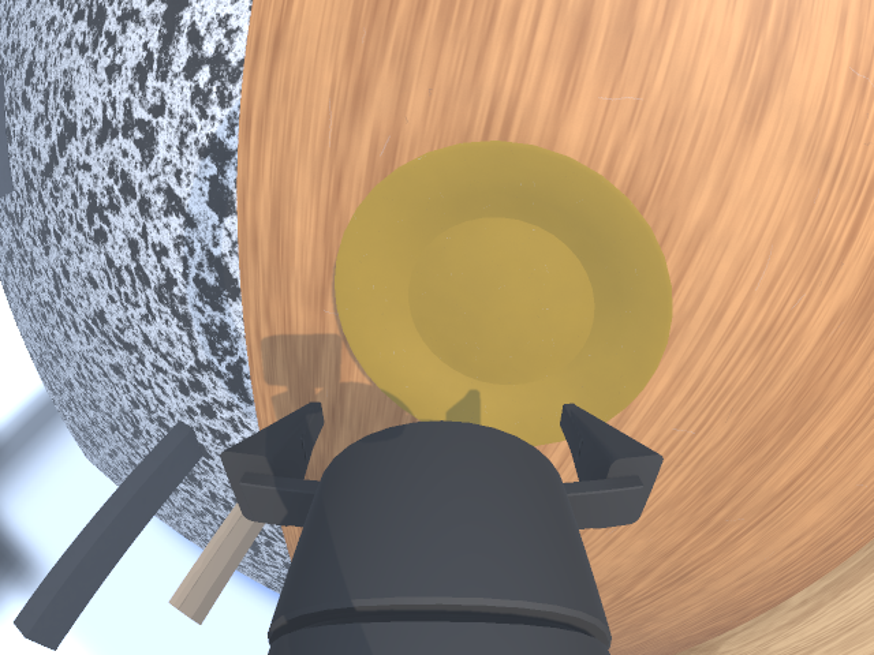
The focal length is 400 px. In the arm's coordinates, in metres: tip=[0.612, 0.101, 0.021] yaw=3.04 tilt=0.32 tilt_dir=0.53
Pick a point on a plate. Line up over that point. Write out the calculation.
Plate: pixel (503, 289)
Spot straight below the gripper: (484, 306)
Gap right in the image ~ 0.011 m
Gap up in the image ~ 0.013 m
Image right, in the arm's axes = (cos(yaw), sin(yaw)) = (cos(3.04), sin(3.04)) = (-0.995, 0.101)
Image up, in the arm's axes = (-sin(yaw), cos(yaw)) = (-0.101, -0.995)
Move = gap right * image right + gap up * image up = 0.011 * (-0.995, 0.101) + 0.013 * (-0.101, -0.995) = (-0.012, -0.012) m
Target = tip + move = (0.612, 0.101) + (-0.012, -0.012) = (0.600, 0.089) m
Length of the move = sqrt((-0.012)**2 + (-0.012)**2) = 0.017 m
Lined up to begin with (within 0.02 m)? 0.017 < 0.02, so yes
